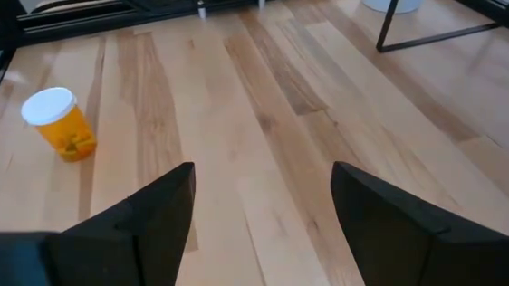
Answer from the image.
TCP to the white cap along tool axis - 159 mm.
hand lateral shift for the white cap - Left: 186 mm.
